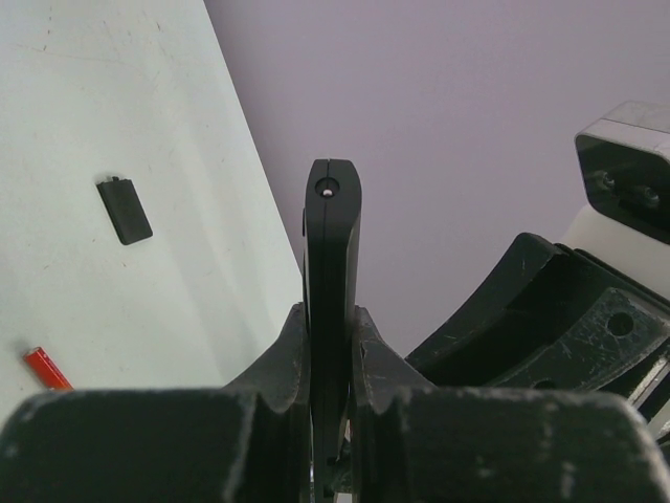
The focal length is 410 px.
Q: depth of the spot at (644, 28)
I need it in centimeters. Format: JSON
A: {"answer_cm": 59.3}
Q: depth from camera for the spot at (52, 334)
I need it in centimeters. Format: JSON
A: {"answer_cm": 27.2}
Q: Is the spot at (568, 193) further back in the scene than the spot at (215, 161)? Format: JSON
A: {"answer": true}
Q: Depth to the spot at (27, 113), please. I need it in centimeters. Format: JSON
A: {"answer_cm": 29.6}
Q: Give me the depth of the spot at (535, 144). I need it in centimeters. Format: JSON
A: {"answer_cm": 66.5}
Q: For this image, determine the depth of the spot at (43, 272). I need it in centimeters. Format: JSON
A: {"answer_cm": 27.6}
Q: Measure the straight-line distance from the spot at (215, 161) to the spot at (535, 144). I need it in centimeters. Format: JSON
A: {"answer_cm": 50.5}
